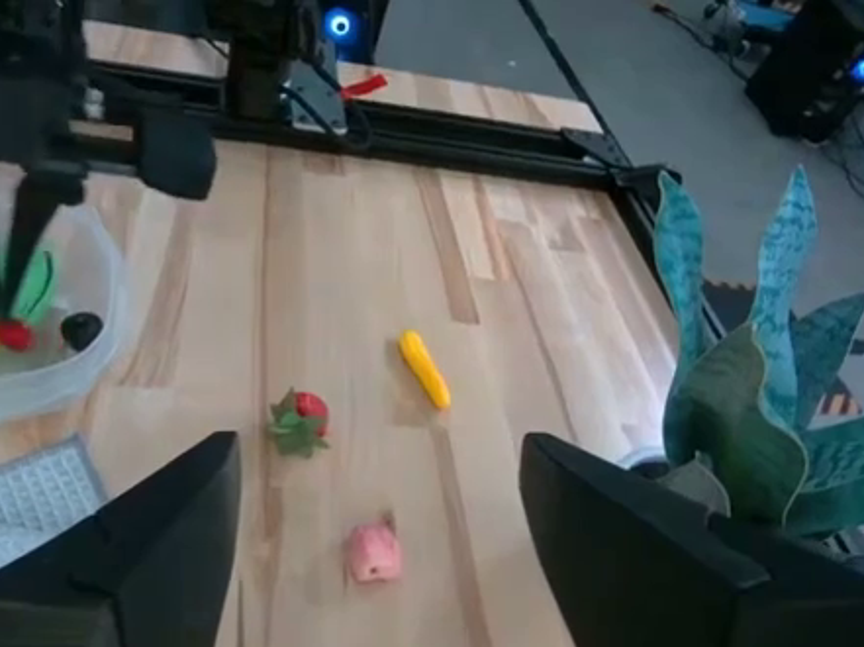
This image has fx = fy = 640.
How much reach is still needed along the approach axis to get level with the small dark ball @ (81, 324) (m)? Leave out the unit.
0.266
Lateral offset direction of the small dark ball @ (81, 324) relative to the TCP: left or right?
left
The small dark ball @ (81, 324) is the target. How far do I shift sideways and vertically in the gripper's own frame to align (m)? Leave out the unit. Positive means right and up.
[-0.164, -0.063]
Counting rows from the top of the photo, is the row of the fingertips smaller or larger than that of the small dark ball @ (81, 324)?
larger
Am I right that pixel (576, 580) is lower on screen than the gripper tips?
yes
